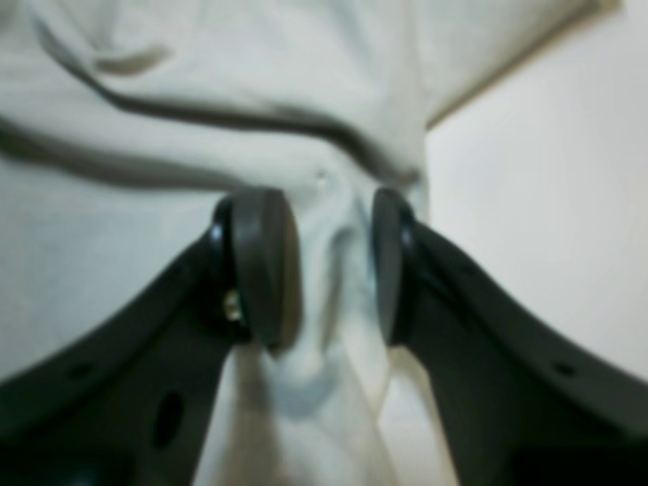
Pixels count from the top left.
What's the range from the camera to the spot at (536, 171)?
The spot at (536, 171) sits about 11.8 cm away.
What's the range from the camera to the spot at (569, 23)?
The spot at (569, 23) sits about 11.6 cm away.
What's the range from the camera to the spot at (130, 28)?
The spot at (130, 28) sits about 12.6 cm away.
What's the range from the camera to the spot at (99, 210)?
The spot at (99, 210) sits about 13.0 cm away.
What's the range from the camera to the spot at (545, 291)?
The spot at (545, 291) sits about 11.9 cm away.
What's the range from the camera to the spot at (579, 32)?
The spot at (579, 32) sits about 11.5 cm away.
